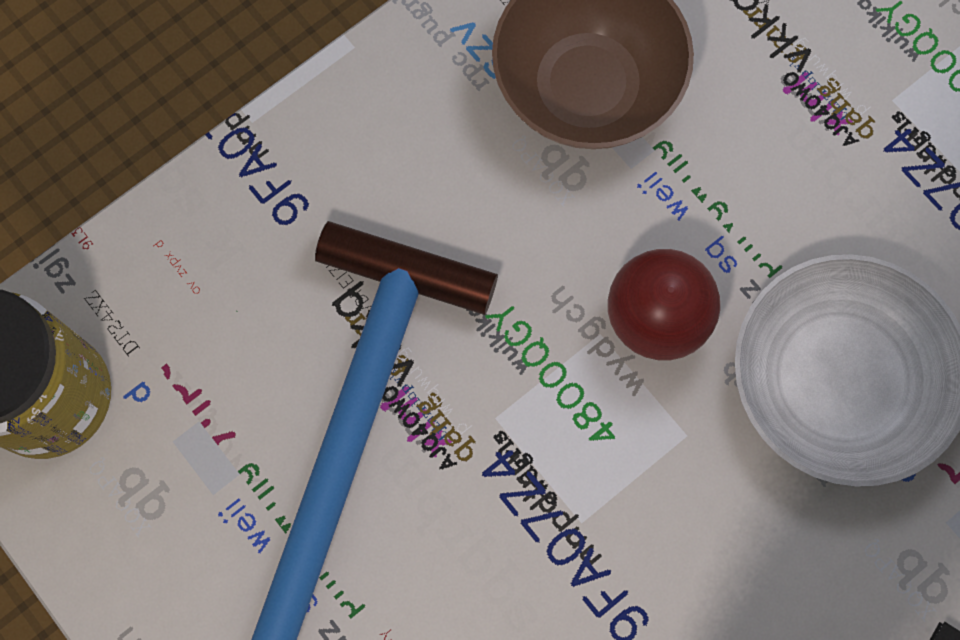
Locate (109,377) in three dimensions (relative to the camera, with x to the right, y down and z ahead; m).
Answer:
(-0.225, 0.035, 0.822)

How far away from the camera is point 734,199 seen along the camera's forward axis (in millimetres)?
856

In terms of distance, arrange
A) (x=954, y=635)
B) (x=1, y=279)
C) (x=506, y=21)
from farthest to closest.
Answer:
(x=1, y=279)
(x=506, y=21)
(x=954, y=635)

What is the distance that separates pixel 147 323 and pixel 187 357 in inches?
1.33

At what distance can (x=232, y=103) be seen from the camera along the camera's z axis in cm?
164.3

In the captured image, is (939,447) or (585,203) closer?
(939,447)

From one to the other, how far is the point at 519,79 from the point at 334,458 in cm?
26.8

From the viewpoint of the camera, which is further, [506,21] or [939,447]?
[506,21]

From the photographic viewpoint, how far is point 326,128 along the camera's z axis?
2.853ft

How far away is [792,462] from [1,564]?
3.395 ft

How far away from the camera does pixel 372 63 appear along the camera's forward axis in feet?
2.889

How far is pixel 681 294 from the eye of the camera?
0.772m

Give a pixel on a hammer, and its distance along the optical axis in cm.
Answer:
(359, 399), 80.0 cm

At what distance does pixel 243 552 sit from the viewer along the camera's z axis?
80.3 centimetres

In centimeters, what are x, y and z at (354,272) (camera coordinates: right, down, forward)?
(-7.7, -2.9, 83.0)

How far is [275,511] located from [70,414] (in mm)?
133

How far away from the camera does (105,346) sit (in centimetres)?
83.5

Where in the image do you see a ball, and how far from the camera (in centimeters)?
(664, 304), 77.1 centimeters

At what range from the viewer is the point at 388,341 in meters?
0.810
